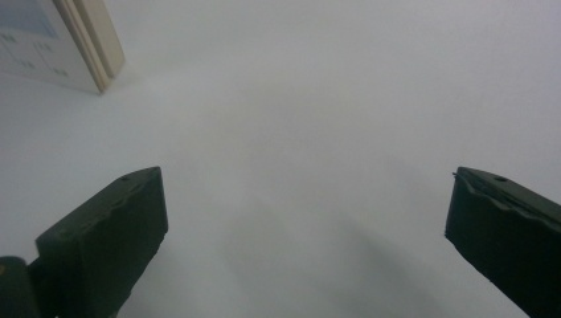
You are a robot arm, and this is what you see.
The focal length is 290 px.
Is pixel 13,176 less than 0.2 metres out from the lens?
Yes.
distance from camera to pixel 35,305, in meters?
0.047 metres.
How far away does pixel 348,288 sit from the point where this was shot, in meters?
0.110 metres.
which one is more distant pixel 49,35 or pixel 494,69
Pixel 494,69.
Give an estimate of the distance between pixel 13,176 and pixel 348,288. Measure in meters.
0.153 metres.
